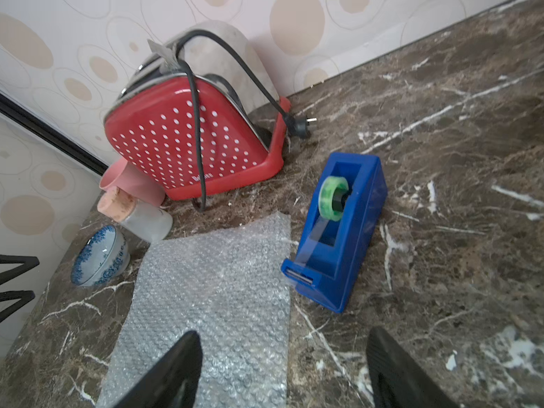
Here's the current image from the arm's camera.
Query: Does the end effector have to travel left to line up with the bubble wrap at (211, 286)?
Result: yes
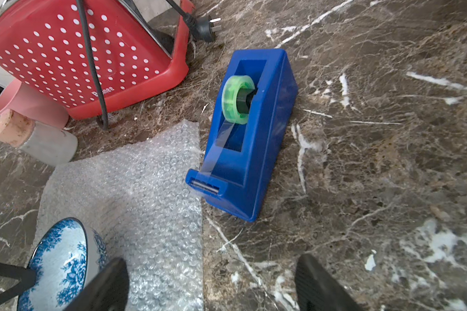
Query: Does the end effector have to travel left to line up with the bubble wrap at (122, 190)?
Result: yes
